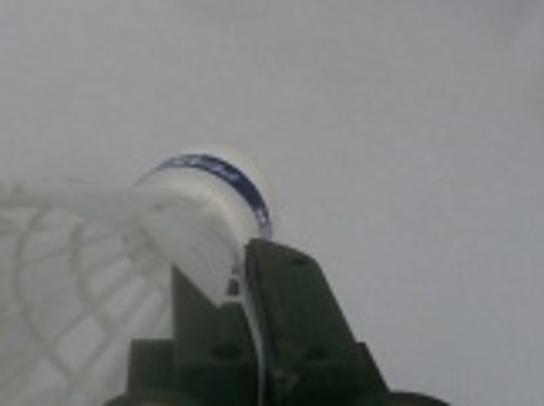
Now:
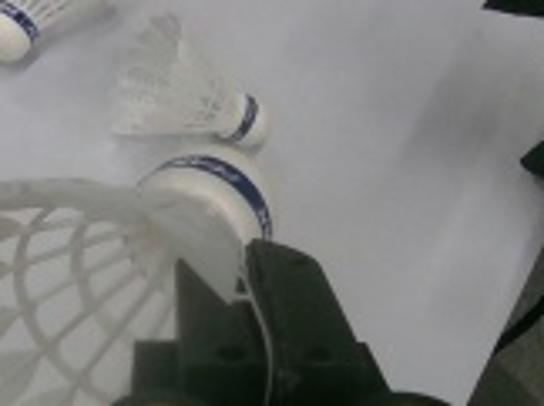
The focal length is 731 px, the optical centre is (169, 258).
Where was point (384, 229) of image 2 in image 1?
[446, 22]
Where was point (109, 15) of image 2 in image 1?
out of view
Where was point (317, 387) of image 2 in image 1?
on the gripper
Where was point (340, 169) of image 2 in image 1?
out of view
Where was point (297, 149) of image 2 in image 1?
out of view
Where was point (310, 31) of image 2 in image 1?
out of view
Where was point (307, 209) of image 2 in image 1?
out of view
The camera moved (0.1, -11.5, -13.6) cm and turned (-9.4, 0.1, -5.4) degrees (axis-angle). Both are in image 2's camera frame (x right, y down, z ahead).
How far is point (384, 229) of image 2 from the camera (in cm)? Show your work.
In image 1: (446, 22)
Lens distortion: small
With the camera's turn undone = (446, 22) rotated by (9.4, -0.1, 5.4) degrees = (491, -89)
Disparity in y = -89 - 229 = -318 px
Pixels from centre = -89 - 258 = -347 px
Depth = (focal length × move down - pixels from centre × move ahead) / disparity = (731 × (-11.5) - (-347) × (-13.6)) / (-318) = (-8406.5 - 4719.2) / (-318) = -13125.7 / (-318) = 41.3 cm
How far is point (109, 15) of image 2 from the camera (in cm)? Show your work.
In image 1: out of view, so can't triangulate
Estimated depth ≈ 39.6 cm
